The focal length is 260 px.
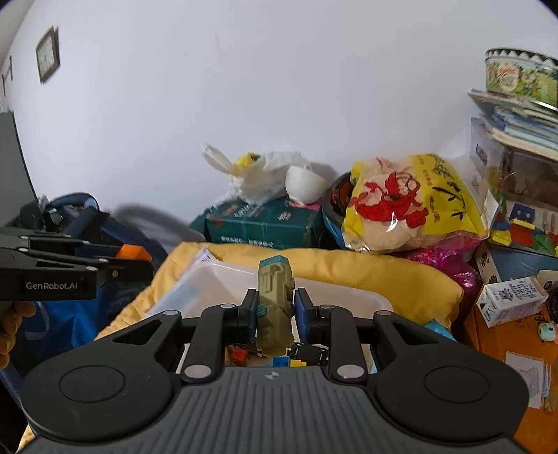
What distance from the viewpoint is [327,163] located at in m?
0.631

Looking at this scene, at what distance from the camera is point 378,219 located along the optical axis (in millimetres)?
384

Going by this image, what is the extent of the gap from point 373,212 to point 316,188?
0.647ft

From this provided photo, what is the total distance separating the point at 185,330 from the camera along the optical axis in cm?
8.5

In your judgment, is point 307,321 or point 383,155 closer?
point 307,321

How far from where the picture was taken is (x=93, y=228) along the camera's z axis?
24.15 inches

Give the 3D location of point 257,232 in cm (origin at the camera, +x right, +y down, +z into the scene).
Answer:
(-4.1, -0.2, 56.9)

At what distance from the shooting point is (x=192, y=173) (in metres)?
0.811

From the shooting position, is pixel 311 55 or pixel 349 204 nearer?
pixel 349 204

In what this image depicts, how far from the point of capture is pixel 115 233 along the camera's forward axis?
699mm

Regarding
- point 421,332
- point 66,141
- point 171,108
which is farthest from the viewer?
point 66,141

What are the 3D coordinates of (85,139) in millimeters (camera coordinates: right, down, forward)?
(-869, -429, 891)

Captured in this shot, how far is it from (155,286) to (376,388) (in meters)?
0.559

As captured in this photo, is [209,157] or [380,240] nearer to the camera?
[380,240]

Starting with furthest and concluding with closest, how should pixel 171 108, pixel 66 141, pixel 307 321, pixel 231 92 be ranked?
pixel 66 141, pixel 171 108, pixel 231 92, pixel 307 321

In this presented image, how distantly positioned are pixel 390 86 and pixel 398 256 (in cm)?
37.1

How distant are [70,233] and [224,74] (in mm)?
582

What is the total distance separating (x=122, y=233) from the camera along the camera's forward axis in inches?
28.29

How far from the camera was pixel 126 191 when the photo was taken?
97.9cm

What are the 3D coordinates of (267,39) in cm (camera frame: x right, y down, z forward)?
(-2.2, -46.9, 50.1)

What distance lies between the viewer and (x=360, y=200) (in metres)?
0.407

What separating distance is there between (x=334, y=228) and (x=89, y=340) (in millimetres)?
703

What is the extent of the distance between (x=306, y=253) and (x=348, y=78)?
1.317ft
